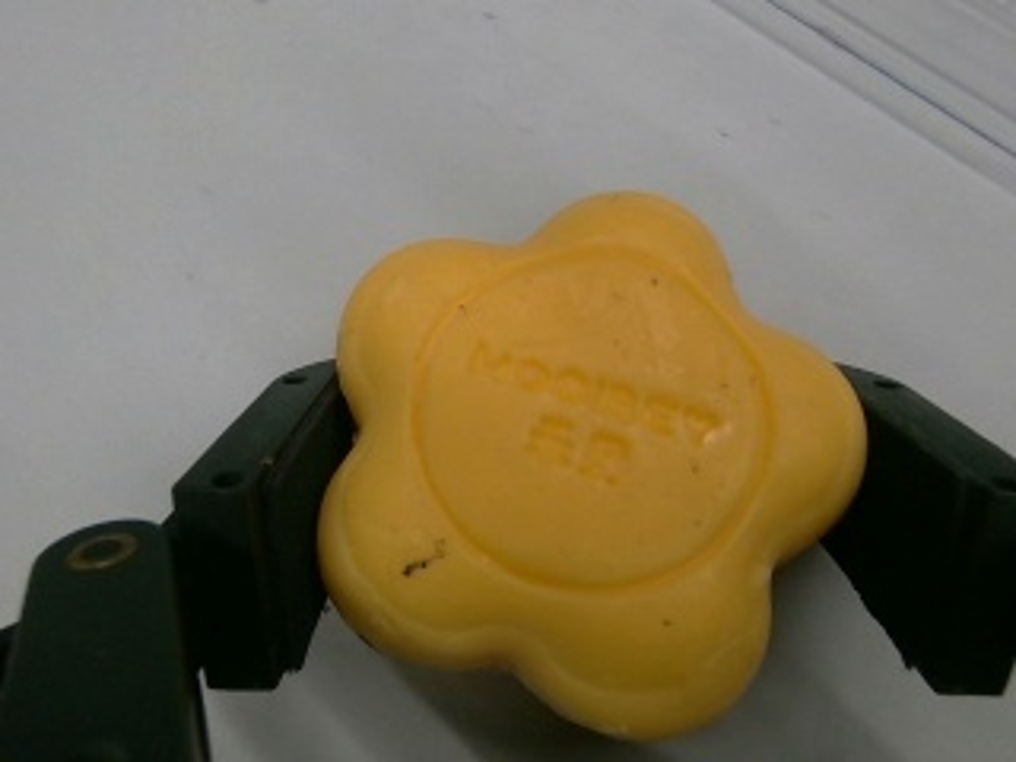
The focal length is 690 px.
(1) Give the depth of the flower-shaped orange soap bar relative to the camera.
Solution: 2.5 inches
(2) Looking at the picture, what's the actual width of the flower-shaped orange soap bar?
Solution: 2.1 inches
